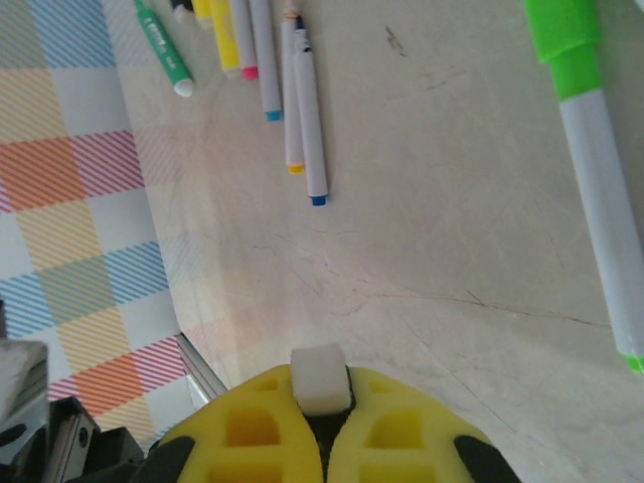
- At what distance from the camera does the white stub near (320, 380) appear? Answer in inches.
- Around 3.0 inches.
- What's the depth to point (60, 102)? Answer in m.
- Point (60, 102) sits about 0.526 metres away.
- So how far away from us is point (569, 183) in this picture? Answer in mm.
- Around 110 millimetres.
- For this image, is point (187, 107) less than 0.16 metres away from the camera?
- no
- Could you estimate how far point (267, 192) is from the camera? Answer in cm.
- About 26.2 centimetres from the camera.
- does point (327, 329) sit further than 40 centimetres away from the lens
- no
